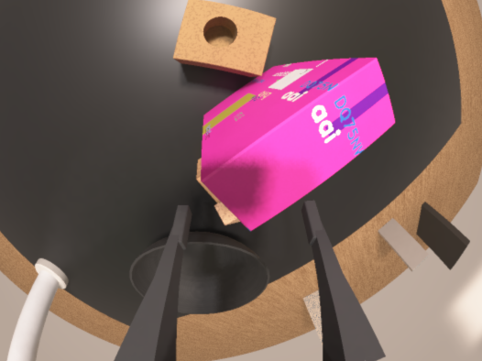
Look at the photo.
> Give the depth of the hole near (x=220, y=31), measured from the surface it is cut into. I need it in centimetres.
Around 2.7 cm.
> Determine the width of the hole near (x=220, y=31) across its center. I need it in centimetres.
Around 2.6 cm.
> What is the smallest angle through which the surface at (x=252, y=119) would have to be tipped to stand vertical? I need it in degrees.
Around 0 deg.
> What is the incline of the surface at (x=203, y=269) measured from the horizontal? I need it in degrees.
Around 3 deg.
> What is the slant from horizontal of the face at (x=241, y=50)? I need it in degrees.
Around 0 deg.
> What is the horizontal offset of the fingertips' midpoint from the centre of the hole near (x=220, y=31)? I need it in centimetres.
Around 11.9 cm.
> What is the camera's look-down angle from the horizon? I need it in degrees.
Around 60 deg.
